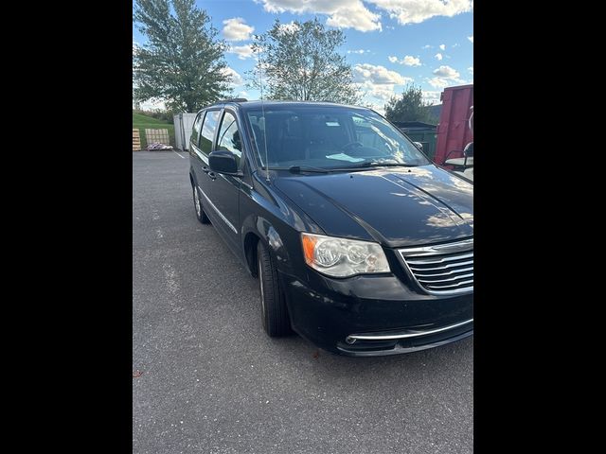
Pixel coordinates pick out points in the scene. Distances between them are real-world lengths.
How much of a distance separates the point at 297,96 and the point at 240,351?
319 inches

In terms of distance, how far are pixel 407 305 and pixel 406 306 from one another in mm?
11

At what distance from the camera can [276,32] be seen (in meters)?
5.88

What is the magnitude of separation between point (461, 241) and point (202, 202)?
3.77 m

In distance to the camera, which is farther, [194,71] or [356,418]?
[194,71]

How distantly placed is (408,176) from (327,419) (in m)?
1.82

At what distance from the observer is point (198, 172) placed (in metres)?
4.67

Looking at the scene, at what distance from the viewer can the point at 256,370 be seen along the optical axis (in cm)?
211

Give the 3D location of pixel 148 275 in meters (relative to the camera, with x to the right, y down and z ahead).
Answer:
(-1.67, 0.53, 3.56)

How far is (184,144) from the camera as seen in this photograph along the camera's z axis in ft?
65.6

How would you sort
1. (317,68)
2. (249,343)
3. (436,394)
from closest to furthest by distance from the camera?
(436,394) < (249,343) < (317,68)

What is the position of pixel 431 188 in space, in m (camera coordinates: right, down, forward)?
(0.93, -0.28, 2.39)

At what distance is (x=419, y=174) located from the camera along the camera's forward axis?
8.91 ft

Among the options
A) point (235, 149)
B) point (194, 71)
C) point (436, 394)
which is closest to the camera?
point (436, 394)

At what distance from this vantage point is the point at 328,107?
3.41 metres

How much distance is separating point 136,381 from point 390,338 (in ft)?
5.17

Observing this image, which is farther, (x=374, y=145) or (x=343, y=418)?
(x=374, y=145)

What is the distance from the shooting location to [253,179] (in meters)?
2.55

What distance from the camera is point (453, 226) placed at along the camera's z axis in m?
1.93

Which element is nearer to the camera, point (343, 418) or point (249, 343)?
point (343, 418)

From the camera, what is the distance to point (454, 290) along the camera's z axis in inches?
71.0

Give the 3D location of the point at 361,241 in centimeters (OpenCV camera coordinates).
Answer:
(32, 8, 179)

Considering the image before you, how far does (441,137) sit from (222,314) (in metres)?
8.16
